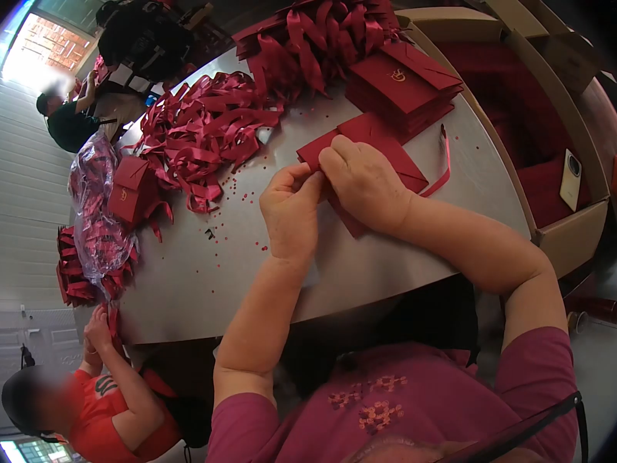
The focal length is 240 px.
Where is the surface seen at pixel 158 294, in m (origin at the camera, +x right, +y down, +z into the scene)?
(-0.331, 0.136, 0.434)

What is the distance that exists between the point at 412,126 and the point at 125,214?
1.939 feet

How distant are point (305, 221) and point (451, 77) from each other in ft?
1.097

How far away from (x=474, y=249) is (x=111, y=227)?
732mm

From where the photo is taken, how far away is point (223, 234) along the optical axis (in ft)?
1.305

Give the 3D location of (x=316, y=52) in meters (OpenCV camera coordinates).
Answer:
(0.017, -0.316, 0.329)

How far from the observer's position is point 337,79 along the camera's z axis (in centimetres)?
36.6

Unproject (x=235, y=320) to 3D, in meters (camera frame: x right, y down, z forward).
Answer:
(-0.096, 0.116, 0.287)

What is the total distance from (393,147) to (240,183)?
26.3 centimetres

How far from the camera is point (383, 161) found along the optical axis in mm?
254

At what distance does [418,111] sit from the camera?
0.955 ft

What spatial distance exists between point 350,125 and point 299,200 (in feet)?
0.486

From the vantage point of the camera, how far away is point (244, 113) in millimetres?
402

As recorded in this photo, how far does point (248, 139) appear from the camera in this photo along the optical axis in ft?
1.260

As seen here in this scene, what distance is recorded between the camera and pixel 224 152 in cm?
40.6

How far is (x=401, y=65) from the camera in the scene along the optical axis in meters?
0.299

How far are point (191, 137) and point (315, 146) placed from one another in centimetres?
31.2

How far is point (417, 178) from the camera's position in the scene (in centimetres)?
30.3
